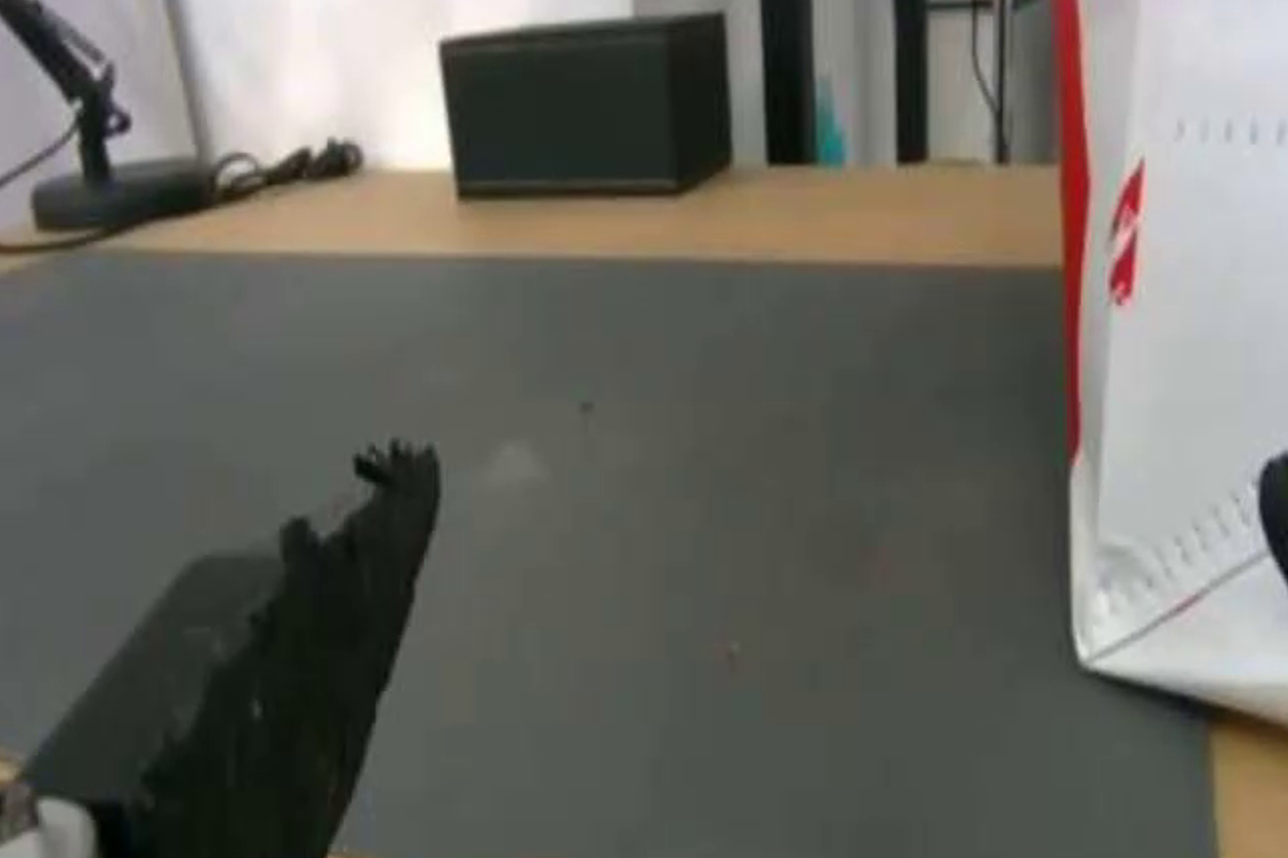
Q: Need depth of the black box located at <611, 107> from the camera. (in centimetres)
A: I'd estimate 74.3 cm.
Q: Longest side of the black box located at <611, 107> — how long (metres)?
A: 0.229 m.
